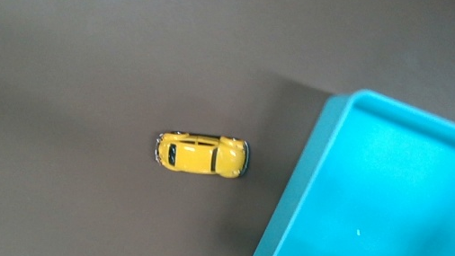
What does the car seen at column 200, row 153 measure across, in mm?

about 46 mm

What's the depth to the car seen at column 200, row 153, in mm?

about 409 mm

